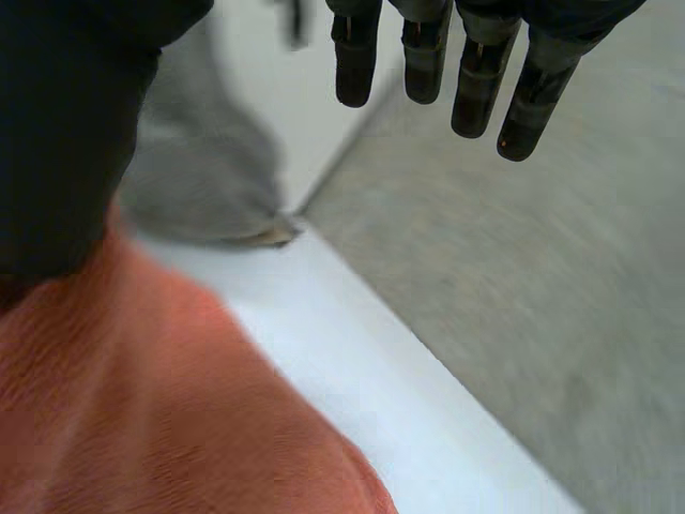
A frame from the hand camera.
Now determine: point <620, 297> or point <516, 62>, which is farther from the camera?
=> It would be point <516, 62>.
Looking at this photo, is point <643, 360> farther from the camera than point <365, 155>?
=> No
How far away from the viewer does point <678, 297> sit?
=> Maybe 50.1 centimetres.
Report the point-to-point distance between point <516, 62> and point <643, 360>.
=> The distance is about 49.3 centimetres.
